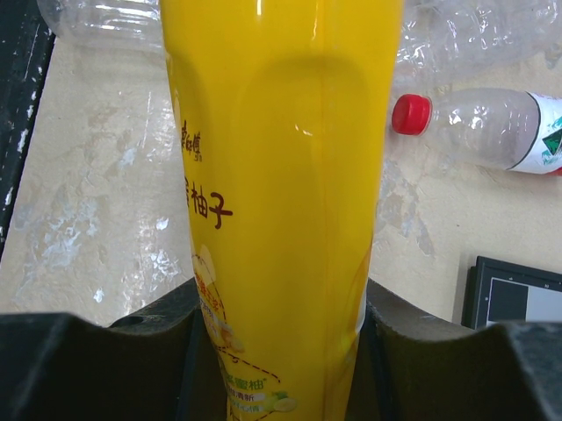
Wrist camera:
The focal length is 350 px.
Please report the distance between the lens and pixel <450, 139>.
28.0 centimetres

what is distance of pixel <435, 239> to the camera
30.3 centimetres

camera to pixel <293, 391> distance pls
8.0 centimetres

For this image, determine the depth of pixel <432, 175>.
31.0 centimetres

